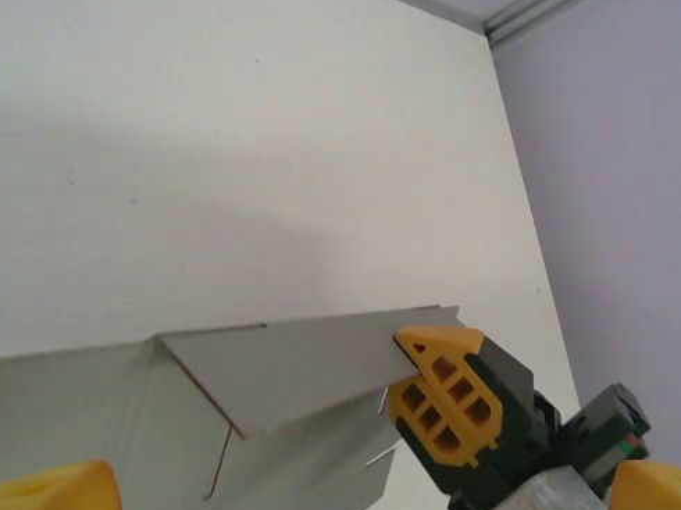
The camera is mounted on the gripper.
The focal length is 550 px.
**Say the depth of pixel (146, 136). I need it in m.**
0.363 metres from the camera.

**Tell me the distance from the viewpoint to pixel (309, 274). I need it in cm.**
42.5 centimetres from the camera.

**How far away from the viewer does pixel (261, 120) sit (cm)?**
I'd estimate 43.3 centimetres.

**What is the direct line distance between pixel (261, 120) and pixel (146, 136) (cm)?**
I'd say 9.9 centimetres.

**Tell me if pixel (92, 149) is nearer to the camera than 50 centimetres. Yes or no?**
yes

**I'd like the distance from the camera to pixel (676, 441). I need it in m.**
0.620 metres or so.

